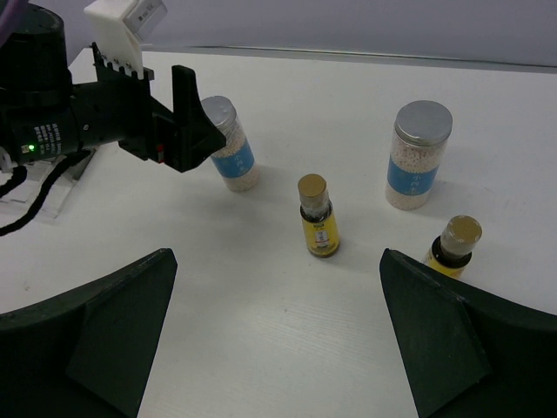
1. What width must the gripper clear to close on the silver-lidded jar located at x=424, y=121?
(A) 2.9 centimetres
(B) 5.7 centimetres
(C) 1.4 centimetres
(B)
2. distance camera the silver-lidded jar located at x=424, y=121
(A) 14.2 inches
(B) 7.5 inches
(A)
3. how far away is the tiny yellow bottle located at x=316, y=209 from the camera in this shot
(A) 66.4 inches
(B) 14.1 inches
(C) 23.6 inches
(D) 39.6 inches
(B)
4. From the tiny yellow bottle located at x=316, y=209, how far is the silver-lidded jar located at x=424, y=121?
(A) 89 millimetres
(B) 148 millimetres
(B)
